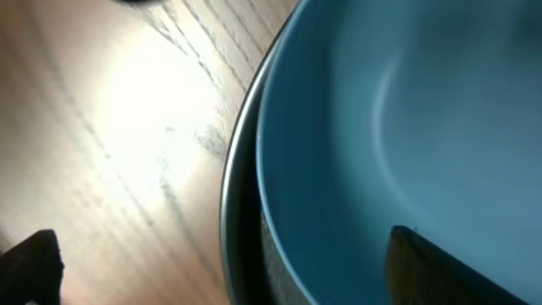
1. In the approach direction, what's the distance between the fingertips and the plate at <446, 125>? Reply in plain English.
The remaining forward travel before the fingers are even with the plate at <446, 125> is 3.3 in.
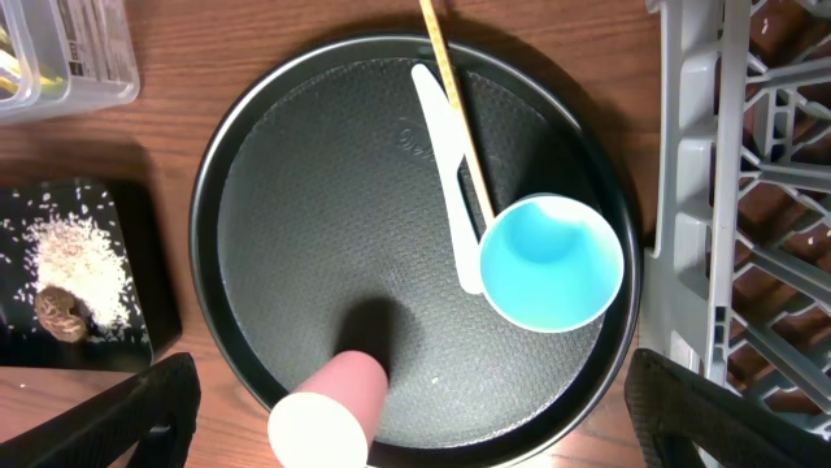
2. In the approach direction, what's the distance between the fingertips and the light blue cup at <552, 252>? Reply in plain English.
The remaining forward travel before the fingers are even with the light blue cup at <552, 252> is 7.6 in.
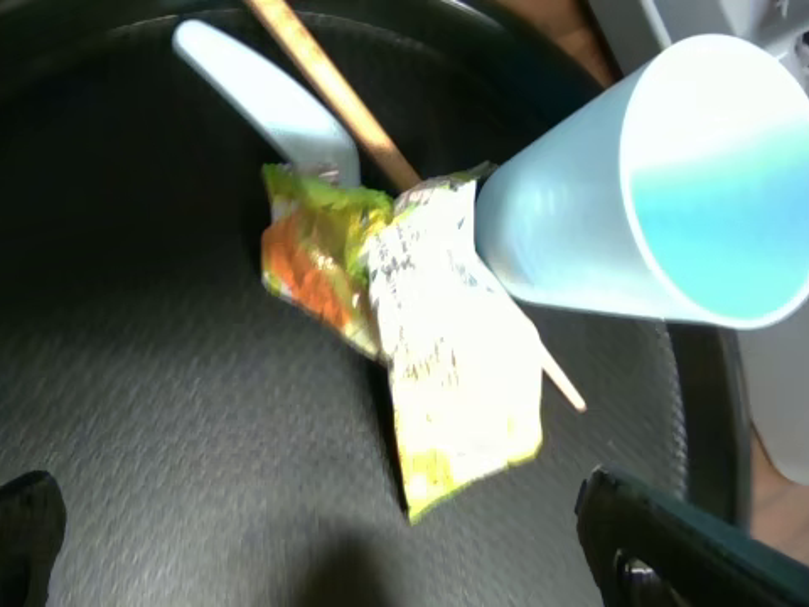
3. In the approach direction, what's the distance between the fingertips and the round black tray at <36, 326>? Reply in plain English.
The remaining forward travel before the fingers are even with the round black tray at <36, 326> is 2.8 in.
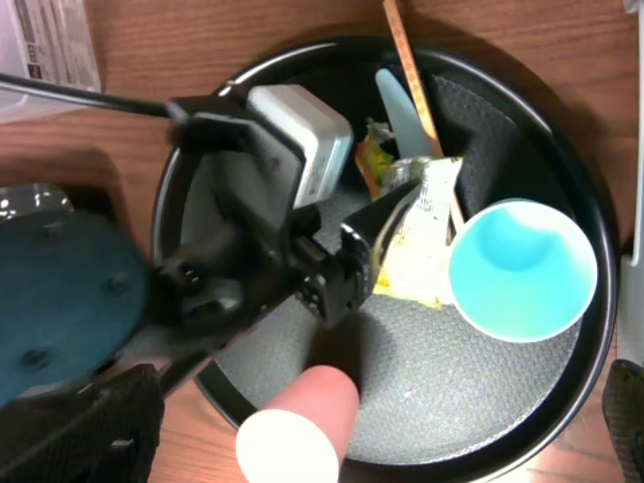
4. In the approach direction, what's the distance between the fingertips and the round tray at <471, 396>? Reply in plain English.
The remaining forward travel before the fingers are even with the round tray at <471, 396> is 7.4 in.
